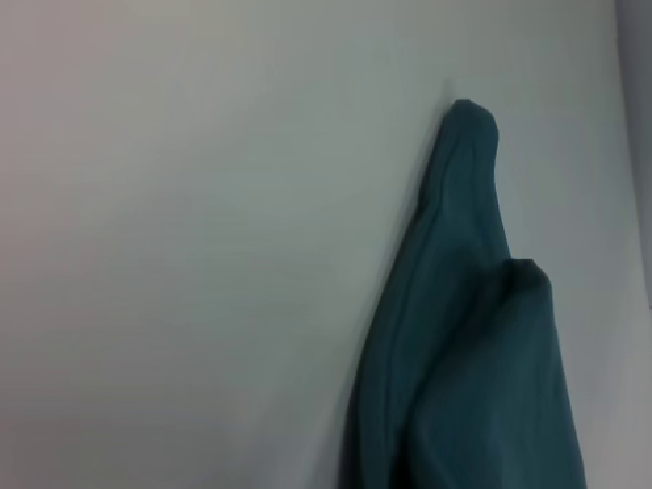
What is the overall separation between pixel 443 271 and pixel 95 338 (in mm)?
149

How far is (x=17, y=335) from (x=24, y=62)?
0.125ft

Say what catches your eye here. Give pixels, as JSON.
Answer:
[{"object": "shirt", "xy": [479, 427]}]

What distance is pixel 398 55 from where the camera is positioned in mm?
255

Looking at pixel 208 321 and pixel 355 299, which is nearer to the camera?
pixel 208 321

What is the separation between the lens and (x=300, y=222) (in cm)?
18.4

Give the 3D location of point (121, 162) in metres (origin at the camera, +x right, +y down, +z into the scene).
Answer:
(-0.033, -0.013, 0.130)

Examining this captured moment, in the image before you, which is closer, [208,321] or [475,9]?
[208,321]

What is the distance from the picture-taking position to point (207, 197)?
15.1cm

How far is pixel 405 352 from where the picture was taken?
218 millimetres

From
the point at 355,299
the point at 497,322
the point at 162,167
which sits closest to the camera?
the point at 162,167

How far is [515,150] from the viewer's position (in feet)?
1.29

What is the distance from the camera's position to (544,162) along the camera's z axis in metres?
0.46

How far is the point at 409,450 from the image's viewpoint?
202 millimetres

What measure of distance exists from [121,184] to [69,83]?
18 mm

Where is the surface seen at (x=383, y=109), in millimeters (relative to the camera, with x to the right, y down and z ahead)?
(17, -40, 239)

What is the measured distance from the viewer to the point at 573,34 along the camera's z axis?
1.956 feet

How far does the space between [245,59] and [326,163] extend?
1.57 inches
